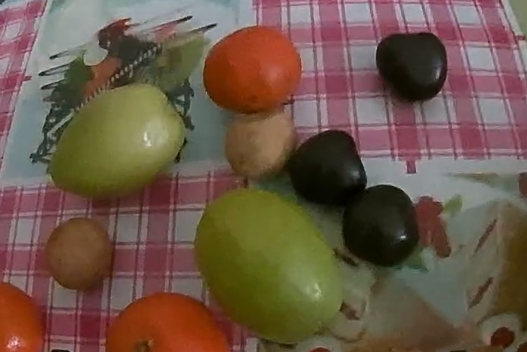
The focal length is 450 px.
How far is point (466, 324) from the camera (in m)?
0.143
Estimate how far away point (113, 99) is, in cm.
15.0
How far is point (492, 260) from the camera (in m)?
0.147
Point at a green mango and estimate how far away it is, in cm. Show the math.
Location: (264, 260)
Edge pixels: (217, 198), (317, 331)
Apparent size = sqrt((317 - 217)^2 + (331 - 198)^2) = 166 px
Actual size: about 4.9 cm
Distance = focal length * actual size / apparent size = 450 * 4.9 / 166 = 13.3 cm
